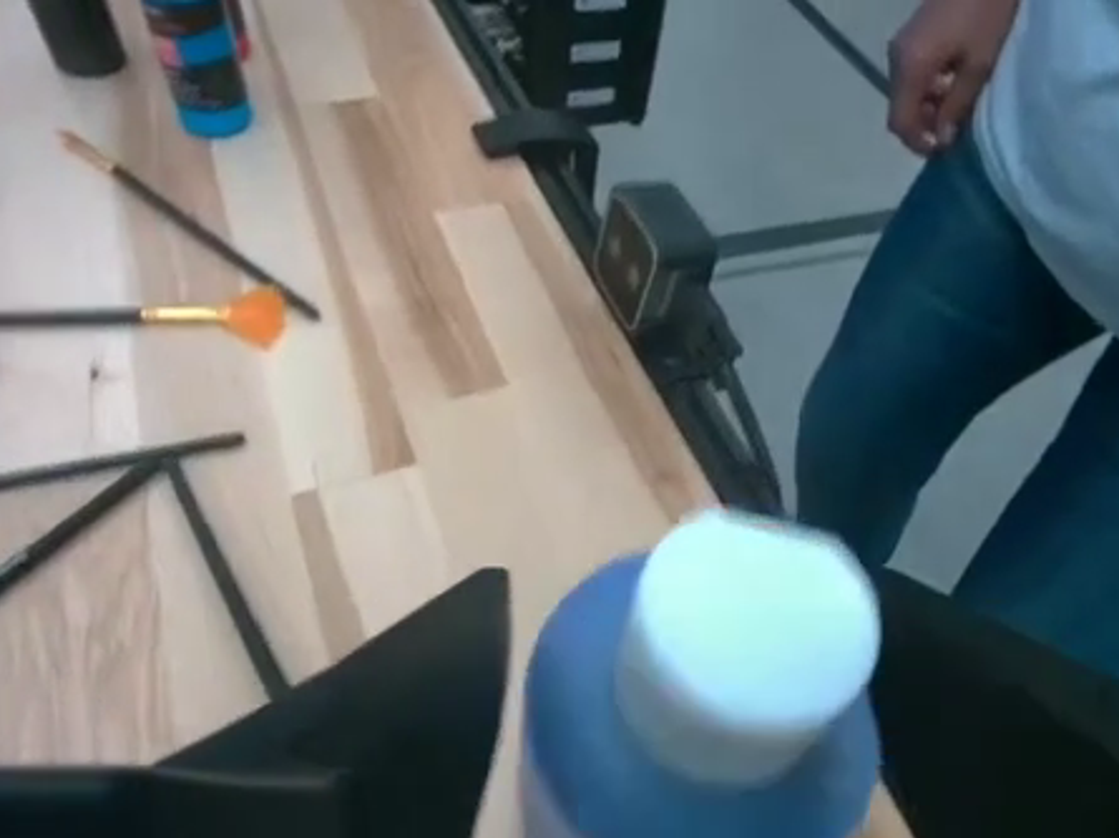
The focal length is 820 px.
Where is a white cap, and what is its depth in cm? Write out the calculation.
Position in the image: (750, 645)
Opposite edges: (633, 620), (863, 685)
Size in the image = √((863 - 633)² + (685 - 620)²) = 239 px
True size ≈ 2.6 cm
Depth = focal length · true size / size in the image = 820 · 2.6 / 239 = 8.9 cm
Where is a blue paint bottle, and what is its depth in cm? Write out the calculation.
Position in the image: (197, 39)
Opposite edges: (167, 73), (237, 54)
Size in the image = √((237 - 167)² + (73 - 54)²) = 73 px
True size ≈ 3.2 cm
Depth = focal length · true size / size in the image = 820 · 3.2 / 73 = 35.9 cm
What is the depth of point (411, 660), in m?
0.07
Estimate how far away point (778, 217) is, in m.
1.74
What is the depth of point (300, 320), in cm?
33.0
